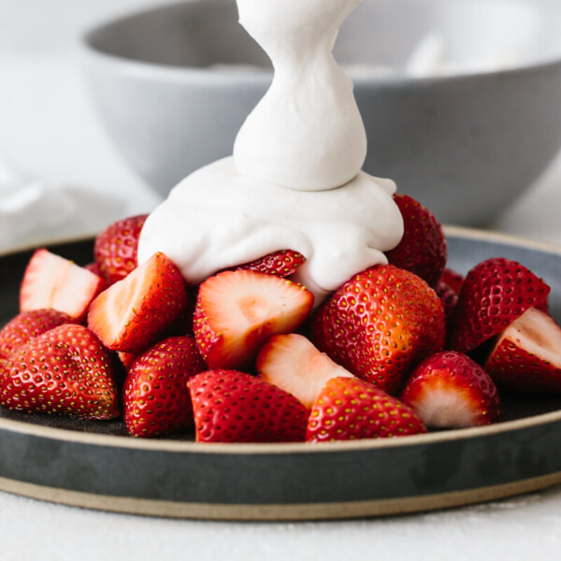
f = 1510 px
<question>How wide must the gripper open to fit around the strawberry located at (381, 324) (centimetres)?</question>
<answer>About 3.6 centimeters.</answer>
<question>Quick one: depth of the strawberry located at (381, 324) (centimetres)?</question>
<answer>Maybe 40.4 centimeters.</answer>
